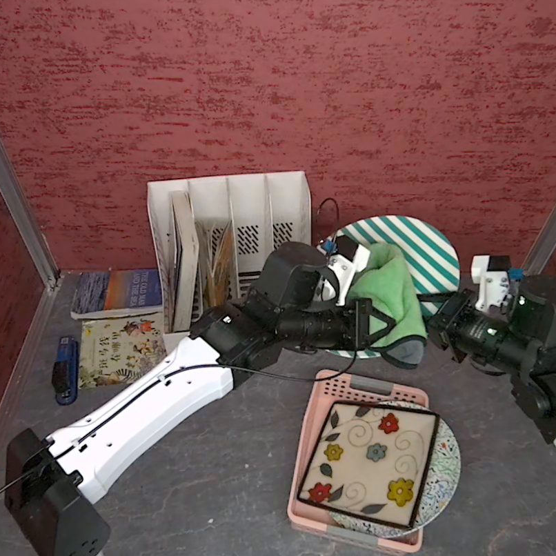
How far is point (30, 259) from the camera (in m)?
1.19
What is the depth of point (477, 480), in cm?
91.2
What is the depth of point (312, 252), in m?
0.57
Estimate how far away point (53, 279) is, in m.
1.25
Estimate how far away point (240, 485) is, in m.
0.90
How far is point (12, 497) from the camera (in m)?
0.48
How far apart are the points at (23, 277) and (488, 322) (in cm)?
99.4
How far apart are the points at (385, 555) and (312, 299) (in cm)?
49.7
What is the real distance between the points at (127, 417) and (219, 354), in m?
0.11
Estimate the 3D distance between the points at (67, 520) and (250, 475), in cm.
52.2
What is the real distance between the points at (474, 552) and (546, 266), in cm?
71.6
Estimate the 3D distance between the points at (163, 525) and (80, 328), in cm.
48.4
